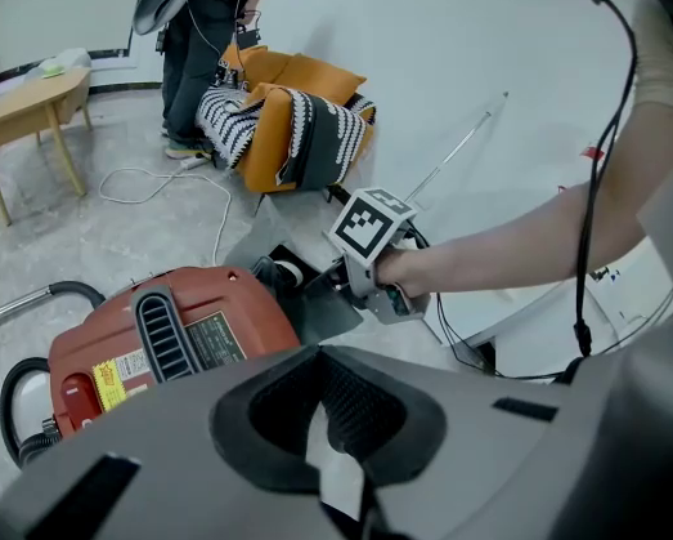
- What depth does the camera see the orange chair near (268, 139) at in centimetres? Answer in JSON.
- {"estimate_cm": 55.3}
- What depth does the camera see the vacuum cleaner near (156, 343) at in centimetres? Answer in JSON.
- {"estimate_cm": 9.8}
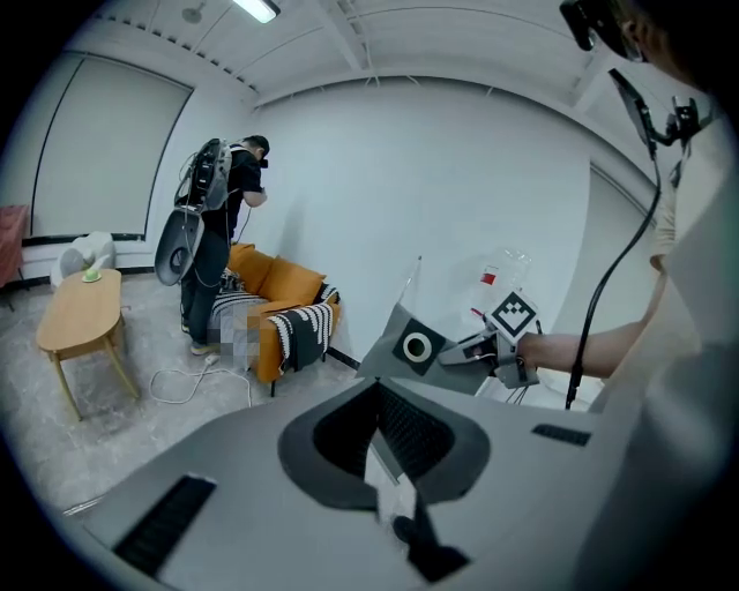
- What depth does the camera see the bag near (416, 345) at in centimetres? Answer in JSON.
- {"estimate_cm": 35.1}
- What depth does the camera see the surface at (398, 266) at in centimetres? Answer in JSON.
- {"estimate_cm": 125.5}
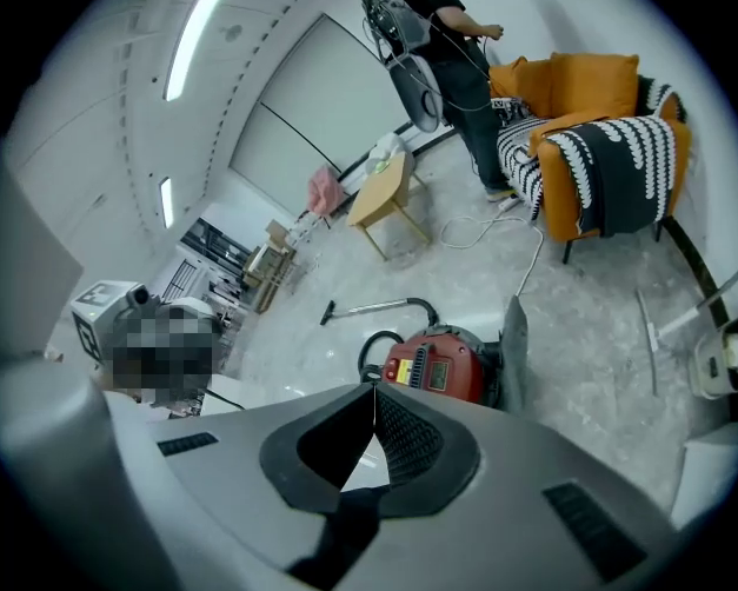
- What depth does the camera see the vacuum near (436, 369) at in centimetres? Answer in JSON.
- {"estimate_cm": 36.7}
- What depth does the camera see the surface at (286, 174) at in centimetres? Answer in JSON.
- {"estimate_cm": 308.5}
